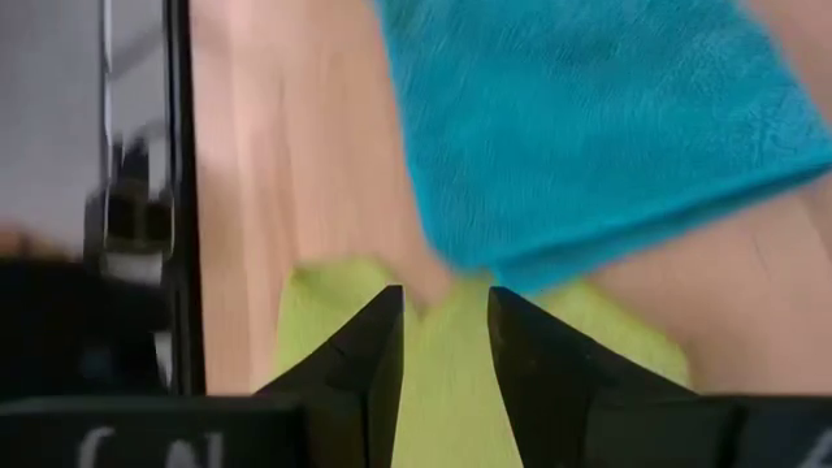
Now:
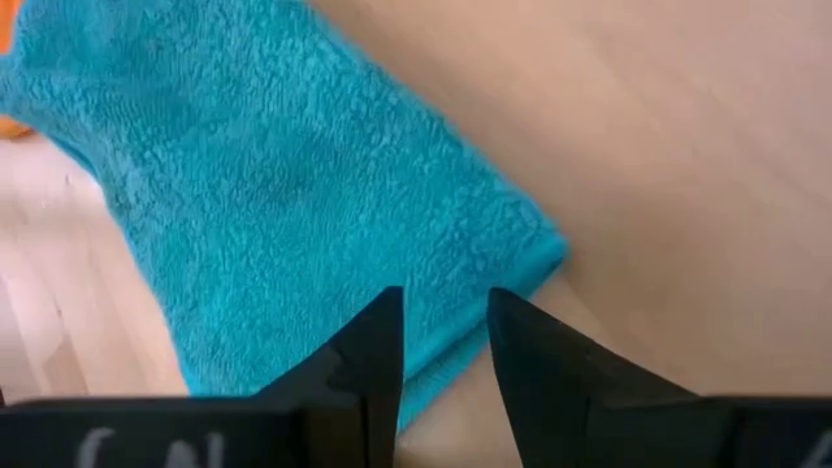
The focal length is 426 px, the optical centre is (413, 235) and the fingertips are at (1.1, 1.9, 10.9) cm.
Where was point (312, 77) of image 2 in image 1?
out of view
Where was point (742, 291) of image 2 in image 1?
out of view
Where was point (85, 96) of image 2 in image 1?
out of view
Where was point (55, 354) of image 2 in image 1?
[267, 127]
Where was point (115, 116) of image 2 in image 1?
out of view
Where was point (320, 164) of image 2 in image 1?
[627, 42]
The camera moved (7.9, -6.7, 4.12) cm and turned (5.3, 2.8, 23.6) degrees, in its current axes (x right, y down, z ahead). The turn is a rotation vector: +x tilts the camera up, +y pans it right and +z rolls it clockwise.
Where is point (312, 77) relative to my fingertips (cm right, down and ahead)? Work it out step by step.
Match in image 1: out of view, so can't triangulate
Depth by eye ≈ 15.4 cm
Right of the camera = (x - centre x) · depth / focal length = (312 - 413) · 15.4 / 426 = -3.7 cm
Down from the camera = (y - centre y) · depth / focal length = (77 - 235) · 15.4 / 426 = -5.7 cm
From the fingertips = (right, down, depth) - fingertips = (-3.7, -5.7, 15.4) - (1.1, 1.9, 10.9) = (-4.8, -7.6, 4.5) cm
Between the fingers? no
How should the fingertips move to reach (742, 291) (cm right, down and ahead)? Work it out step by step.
Match in image 1: out of view, so can't triangulate
Depth by eye ≈ 10.2 cm
Right of the camera = (x - centre x) · depth / focal length = (742 - 413) · 10.2 / 426 = 7.9 cm
Down from the camera = (y - centre y) · depth / focal length = (291 - 235) · 10.2 / 426 = 1.3 cm
From the fingertips = (right, down, depth) - fingertips = (7.9, 1.3, 10.2) - (1.1, 1.9, 10.9) = (6.8, -0.6, -0.7) cm
Between the fingers? no
